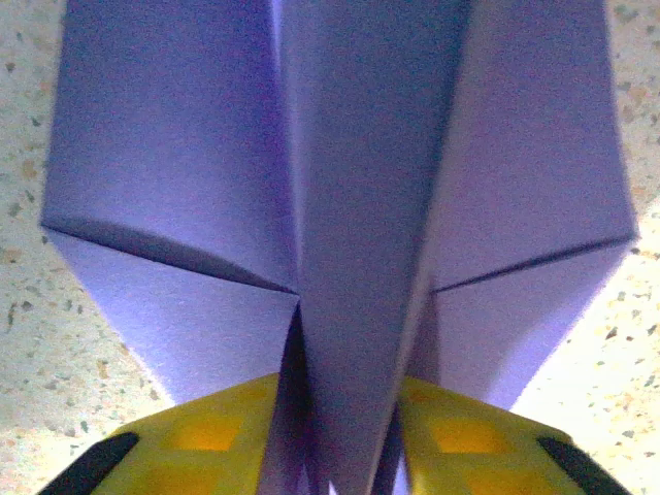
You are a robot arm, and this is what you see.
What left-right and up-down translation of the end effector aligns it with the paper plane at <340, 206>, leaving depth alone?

Go 1mm to the right and 47mm up.

